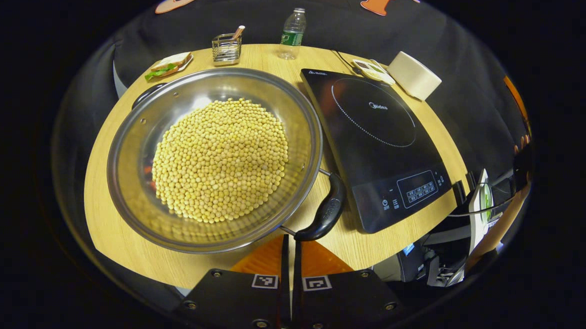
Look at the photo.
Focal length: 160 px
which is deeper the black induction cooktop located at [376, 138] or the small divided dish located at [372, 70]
the small divided dish

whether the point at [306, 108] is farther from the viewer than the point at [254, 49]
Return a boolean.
false

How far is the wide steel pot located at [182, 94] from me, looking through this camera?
roughly 7.3in

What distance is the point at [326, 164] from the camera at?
roughly 9.3in

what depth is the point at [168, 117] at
roughly 7.4in

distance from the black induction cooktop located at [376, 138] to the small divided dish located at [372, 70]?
roughly 16.3in

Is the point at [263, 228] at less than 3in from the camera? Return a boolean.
false

